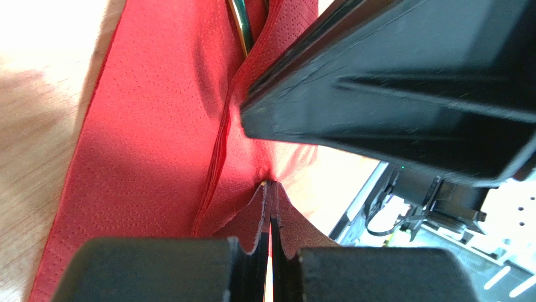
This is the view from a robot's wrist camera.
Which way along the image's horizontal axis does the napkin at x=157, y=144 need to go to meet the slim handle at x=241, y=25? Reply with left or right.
right

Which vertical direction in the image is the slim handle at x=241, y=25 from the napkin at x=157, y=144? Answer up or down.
up

